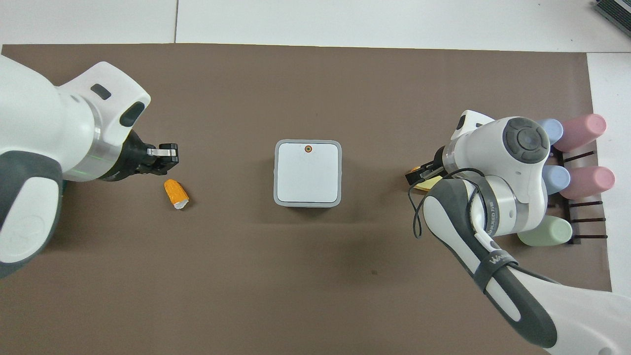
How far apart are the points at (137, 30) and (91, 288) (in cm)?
69.0
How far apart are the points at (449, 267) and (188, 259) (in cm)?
66.1
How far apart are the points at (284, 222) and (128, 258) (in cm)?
39.7
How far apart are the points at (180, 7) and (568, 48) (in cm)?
108.5
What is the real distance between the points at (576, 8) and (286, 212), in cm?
100.5
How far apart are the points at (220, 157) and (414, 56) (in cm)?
59.6
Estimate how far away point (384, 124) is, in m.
0.90
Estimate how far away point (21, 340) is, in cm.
81.5
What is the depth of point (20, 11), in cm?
94.3
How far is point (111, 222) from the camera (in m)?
0.85
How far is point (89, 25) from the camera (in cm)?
93.7
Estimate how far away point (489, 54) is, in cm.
93.2
